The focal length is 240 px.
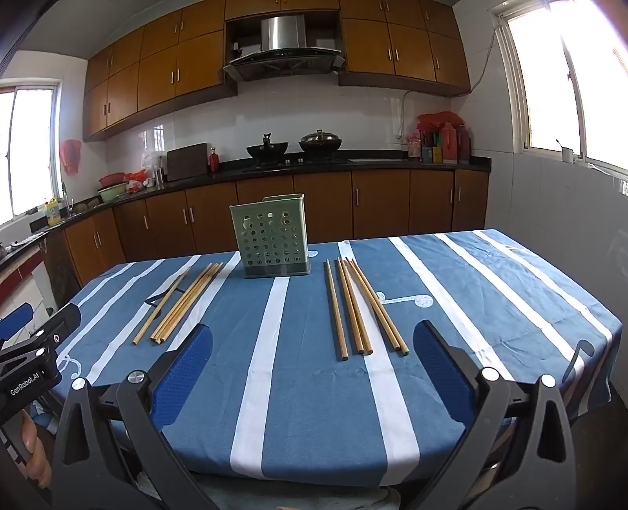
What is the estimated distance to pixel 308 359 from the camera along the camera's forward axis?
0.854 feet

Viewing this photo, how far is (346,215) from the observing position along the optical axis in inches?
63.03

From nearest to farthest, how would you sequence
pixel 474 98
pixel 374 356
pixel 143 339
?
pixel 374 356, pixel 143 339, pixel 474 98

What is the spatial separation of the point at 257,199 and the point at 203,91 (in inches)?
40.43

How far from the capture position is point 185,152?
1810mm

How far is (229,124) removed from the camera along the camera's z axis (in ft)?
5.918

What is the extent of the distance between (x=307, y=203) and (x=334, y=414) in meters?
1.453

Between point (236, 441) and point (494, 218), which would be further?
point (494, 218)

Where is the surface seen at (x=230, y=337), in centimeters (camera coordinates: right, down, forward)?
(-11.3, 11.2, 30.2)

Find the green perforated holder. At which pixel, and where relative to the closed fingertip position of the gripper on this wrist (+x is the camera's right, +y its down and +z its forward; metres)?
(271, 237), offset (-0.077, -0.068, 0.298)

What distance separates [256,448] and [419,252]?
478 mm

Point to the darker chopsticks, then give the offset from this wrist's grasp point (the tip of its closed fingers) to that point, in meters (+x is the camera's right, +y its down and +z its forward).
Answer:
[355, 308], offset (0.058, 0.040, 0.208)

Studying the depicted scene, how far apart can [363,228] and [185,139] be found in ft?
5.783

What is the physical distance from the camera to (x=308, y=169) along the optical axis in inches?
57.89

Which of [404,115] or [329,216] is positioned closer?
[329,216]

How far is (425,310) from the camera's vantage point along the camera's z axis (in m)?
0.318

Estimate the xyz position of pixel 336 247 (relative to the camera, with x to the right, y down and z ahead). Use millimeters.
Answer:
(55, -17, 573)

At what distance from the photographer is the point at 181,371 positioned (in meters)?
0.076

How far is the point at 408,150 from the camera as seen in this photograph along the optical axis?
1908 mm
